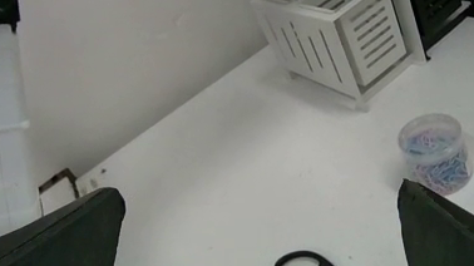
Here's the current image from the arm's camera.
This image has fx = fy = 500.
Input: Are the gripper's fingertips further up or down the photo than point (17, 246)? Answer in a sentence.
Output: In the photo, the gripper's fingertips appear further up.
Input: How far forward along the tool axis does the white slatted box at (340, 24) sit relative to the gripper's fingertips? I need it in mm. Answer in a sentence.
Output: Looking down the gripper's axis, the fingertips are behind the white slatted box at (340, 24) by 358 millimetres.
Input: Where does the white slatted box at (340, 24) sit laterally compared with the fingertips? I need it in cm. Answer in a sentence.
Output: The left-right offset of the white slatted box at (340, 24) with respect to the end effector is 7.7 centimetres right.
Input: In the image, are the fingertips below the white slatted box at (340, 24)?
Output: Yes.
